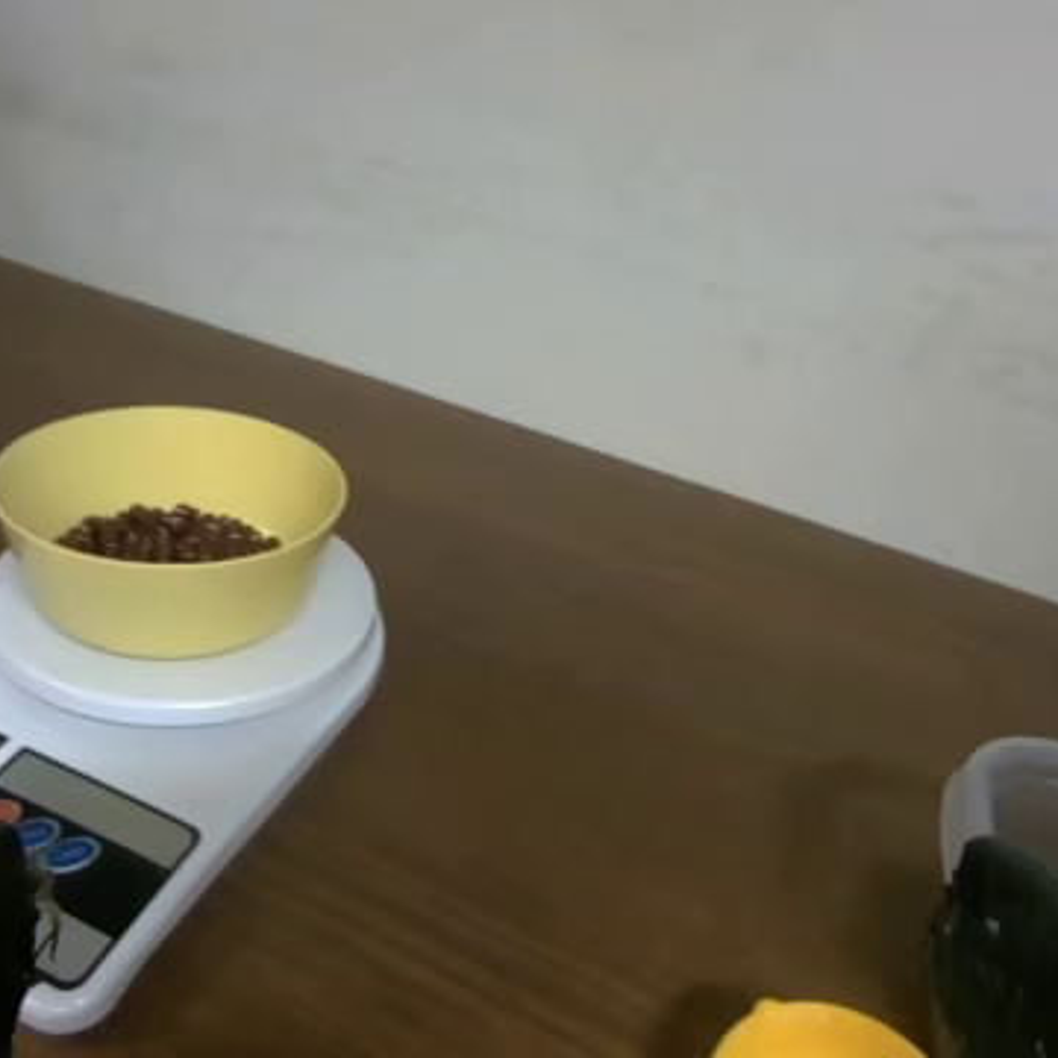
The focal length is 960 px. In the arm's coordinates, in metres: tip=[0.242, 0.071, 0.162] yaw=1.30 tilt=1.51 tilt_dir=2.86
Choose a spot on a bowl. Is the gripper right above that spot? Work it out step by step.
Bowl: pixel (163, 456)
Where the gripper would land: below the picture
Gap right in the picture ≈ -0.120 m
Gap up in the picture ≈ 0.285 m
Picture right, in the arm's axes = (cos(yaw), sin(yaw)) = (cos(1.30), sin(1.30)) = (0.267, 0.964)
Picture up, in the arm's axes = (-sin(yaw), cos(yaw)) = (-0.964, 0.267)
Move = gap right × picture right + gap up × picture up = -0.120 × (0.267, 0.964) + 0.285 × (-0.964, 0.267) = (-0.307, -0.040) m
Target = tip + move = (0.242, 0.071) + (-0.307, -0.040) = (-0.065, 0.031) m
Distance to move = √((-0.307)² + (-0.040)²) = 0.310 m
Lined up (within 0.02 m)? 0.310 ≥ 0.02, so no
